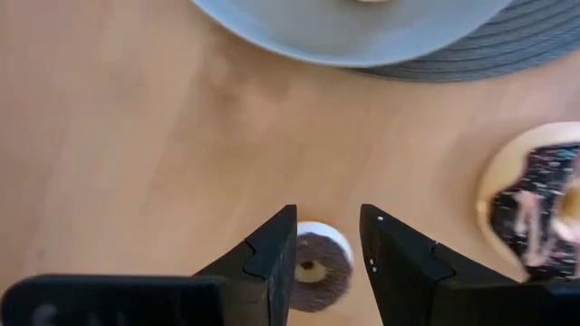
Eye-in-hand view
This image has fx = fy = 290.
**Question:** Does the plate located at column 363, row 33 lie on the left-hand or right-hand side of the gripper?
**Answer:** right

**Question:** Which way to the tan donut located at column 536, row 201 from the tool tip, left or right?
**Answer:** right

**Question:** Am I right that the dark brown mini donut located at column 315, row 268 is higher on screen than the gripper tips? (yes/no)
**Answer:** no

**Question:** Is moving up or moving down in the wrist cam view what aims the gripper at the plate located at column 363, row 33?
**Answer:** up

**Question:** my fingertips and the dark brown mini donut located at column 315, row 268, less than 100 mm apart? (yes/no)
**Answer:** yes

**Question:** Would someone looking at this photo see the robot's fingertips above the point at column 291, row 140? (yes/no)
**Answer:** no

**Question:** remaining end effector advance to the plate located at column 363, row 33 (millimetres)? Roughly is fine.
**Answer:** 52

